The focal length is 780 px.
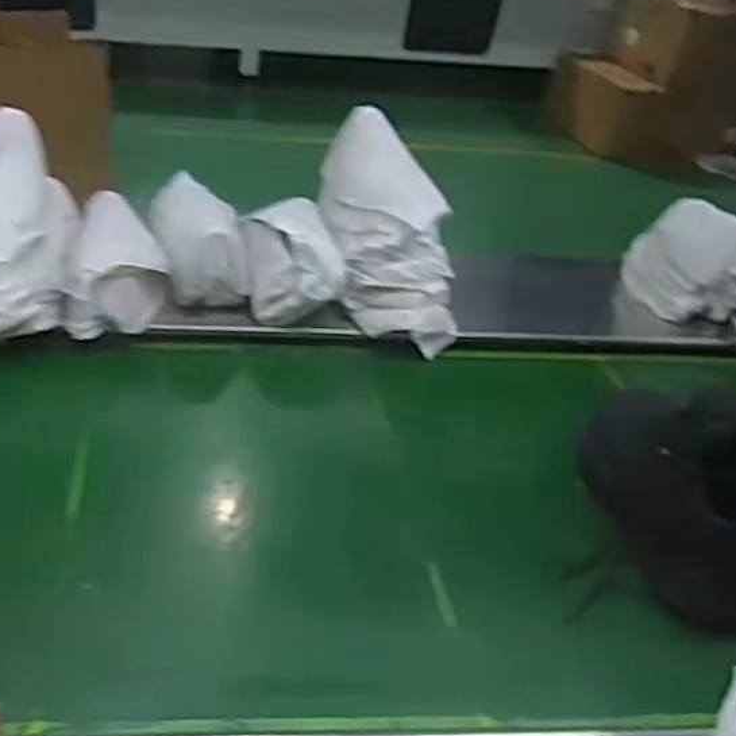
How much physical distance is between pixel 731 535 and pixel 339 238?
1.717 feet

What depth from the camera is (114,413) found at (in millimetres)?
966

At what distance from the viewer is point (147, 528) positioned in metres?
1.00

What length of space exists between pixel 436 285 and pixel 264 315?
8.35 inches

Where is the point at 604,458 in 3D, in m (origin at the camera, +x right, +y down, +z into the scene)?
(0.230, 0.096, 0.836)

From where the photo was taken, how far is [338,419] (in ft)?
3.03

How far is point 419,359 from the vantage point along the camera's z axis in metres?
0.99

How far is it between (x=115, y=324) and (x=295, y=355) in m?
0.22

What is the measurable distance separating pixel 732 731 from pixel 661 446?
10.70 inches

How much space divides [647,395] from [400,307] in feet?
1.00

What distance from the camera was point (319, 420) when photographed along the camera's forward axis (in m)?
0.92

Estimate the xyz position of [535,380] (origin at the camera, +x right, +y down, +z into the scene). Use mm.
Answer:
(191, 20, 989)

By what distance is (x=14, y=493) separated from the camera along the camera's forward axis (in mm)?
1015

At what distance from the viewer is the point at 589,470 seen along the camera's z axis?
849 mm

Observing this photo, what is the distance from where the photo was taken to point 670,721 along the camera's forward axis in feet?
1.96

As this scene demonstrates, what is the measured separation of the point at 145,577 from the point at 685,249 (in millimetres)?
841

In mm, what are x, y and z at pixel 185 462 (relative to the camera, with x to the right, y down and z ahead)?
(-238, 123, 972)

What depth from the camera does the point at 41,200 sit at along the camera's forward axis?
919 mm
